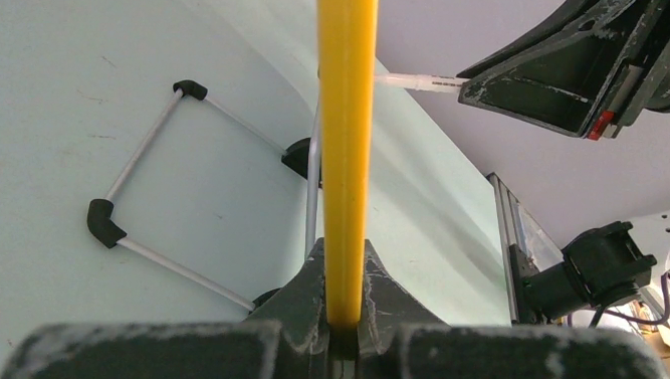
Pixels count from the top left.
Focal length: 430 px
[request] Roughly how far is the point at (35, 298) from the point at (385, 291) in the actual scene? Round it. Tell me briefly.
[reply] They're about 17 centimetres apart.
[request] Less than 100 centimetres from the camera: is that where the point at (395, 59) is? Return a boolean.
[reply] True
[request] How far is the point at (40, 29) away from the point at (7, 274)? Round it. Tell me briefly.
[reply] Roughly 16 centimetres.
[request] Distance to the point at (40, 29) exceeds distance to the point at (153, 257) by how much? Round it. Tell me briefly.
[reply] The point at (40, 29) is 4 centimetres farther back.
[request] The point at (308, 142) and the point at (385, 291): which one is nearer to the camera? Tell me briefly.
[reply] Closer: the point at (385, 291)
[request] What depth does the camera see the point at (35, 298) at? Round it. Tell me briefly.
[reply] Roughly 19 centimetres.
